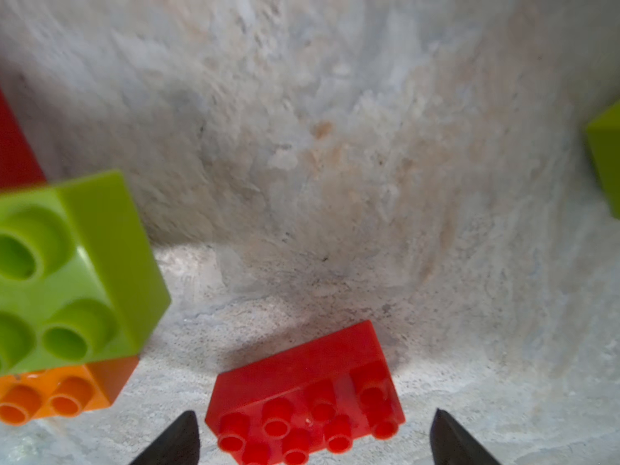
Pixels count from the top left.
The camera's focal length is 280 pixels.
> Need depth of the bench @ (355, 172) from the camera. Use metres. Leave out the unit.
0.081
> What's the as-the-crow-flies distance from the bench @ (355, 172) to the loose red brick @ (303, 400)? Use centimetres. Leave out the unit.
6.9
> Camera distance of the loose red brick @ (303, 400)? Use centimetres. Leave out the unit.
9.2
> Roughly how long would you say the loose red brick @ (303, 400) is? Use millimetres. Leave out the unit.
59
